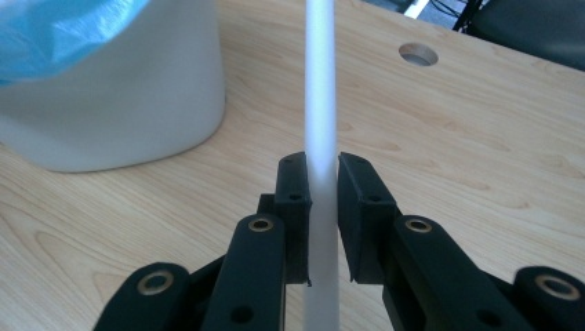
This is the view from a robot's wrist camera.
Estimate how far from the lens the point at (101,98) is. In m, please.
0.192 meters
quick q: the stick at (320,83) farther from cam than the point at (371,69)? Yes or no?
no
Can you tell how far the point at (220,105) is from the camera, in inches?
10.8 inches
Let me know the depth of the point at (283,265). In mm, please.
62 millimeters
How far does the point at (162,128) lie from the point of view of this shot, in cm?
23.6 centimeters
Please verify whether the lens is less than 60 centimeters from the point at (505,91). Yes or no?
yes
